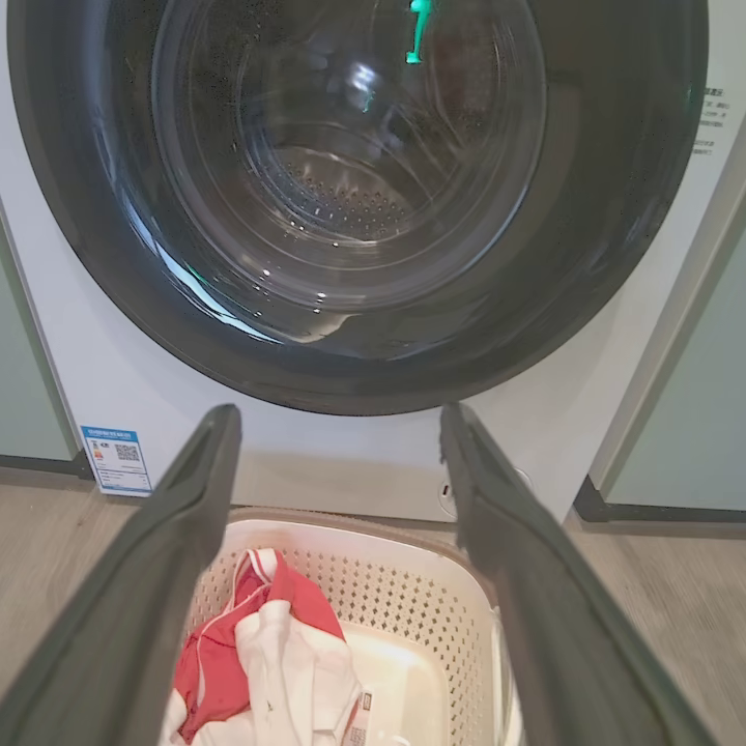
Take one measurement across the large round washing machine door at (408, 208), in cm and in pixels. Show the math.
Actual size: about 47.3 cm
Edge pixels: (50, 208), (669, 208)
Size in the image = 669 - 50 = 619 px
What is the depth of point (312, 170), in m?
0.44
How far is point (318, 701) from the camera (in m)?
0.42
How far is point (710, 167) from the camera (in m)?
0.39
